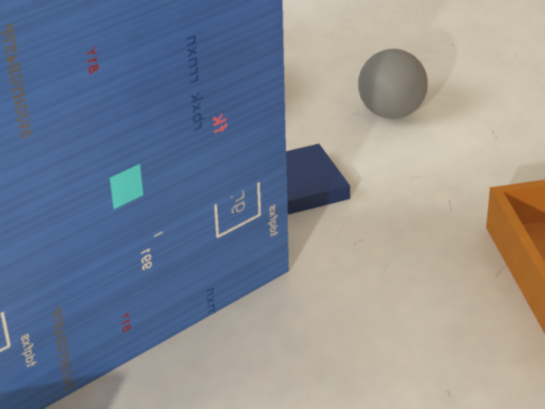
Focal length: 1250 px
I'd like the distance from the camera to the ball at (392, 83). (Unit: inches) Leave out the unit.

29.3

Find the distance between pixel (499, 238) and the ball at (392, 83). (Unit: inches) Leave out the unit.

5.1

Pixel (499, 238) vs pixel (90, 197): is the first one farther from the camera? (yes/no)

Yes

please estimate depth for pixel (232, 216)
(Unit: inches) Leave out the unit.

23.9

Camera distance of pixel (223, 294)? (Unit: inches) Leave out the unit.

24.8

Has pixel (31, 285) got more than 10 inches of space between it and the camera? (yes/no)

Yes

